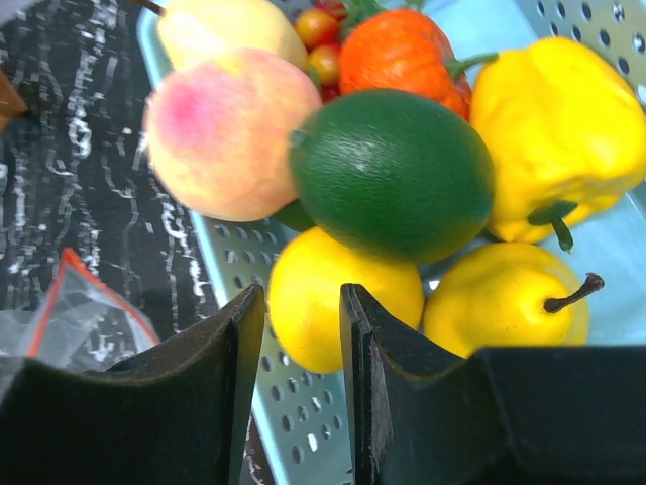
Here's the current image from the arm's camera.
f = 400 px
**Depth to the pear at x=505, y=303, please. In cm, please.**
About 14.6 cm.

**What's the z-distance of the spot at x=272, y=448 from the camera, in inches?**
Maybe 7.0 in.

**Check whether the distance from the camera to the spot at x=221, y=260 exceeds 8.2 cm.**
yes

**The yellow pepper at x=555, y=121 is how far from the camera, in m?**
I'd estimate 0.154 m.

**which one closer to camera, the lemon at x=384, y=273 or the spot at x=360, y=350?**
The spot at x=360, y=350 is closest.

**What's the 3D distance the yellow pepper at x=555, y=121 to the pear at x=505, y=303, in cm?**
Estimated: 7.4 cm.

